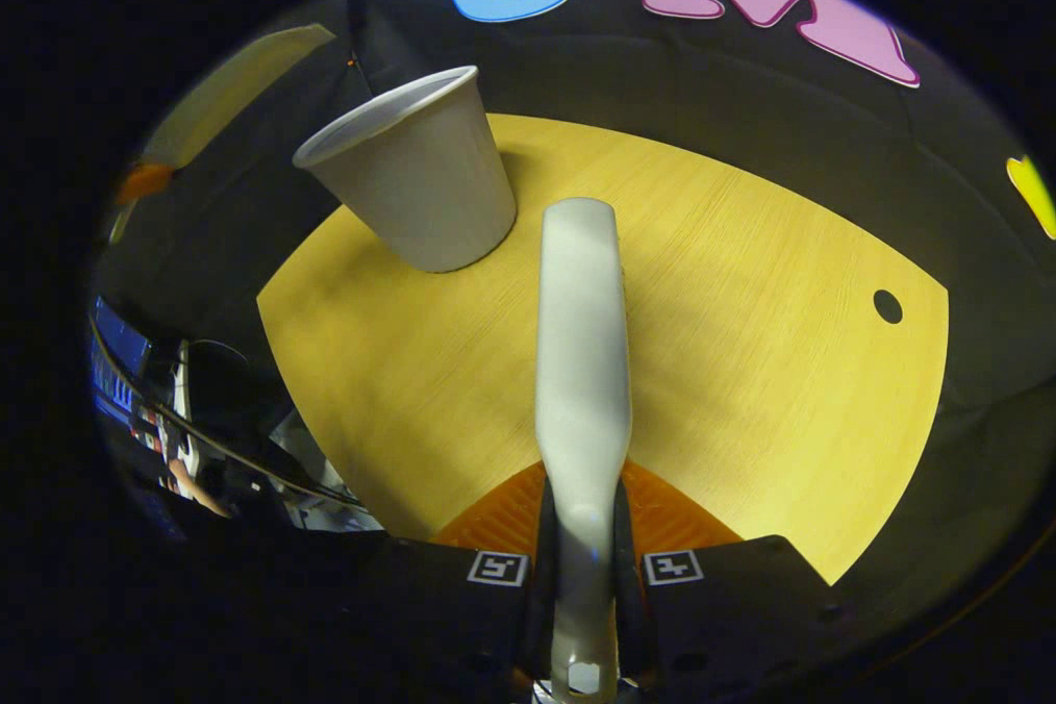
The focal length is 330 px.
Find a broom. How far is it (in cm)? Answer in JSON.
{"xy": [583, 371], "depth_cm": 11.4}
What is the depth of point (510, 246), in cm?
36.1
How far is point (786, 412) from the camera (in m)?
0.26
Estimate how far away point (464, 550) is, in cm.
6.8
